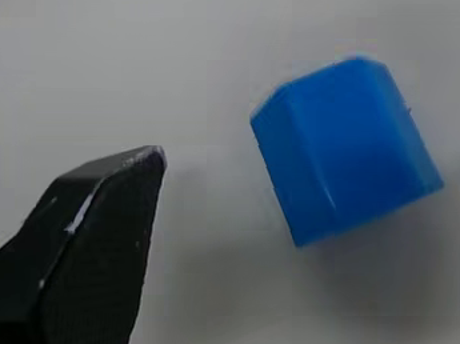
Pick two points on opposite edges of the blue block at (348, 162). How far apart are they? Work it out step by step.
Real size: about 3.0 cm
Opposite edges: (313, 73), (371, 219)
Apparent size = sqrt((371 - 313)^2 + (219 - 73)^2) = 157 px
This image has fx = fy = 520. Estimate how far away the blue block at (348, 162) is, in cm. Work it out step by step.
Depth = focal length * real size / apparent size = 520 * 3.0 / 157 = 9.9 cm
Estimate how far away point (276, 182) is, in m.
0.10
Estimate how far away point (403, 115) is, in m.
0.11
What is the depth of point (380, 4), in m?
0.13
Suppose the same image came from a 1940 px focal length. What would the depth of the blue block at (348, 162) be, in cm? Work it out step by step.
Depth = focal length * real size / apparent size = 1940 * 3.0 / 157 = 37.1 cm
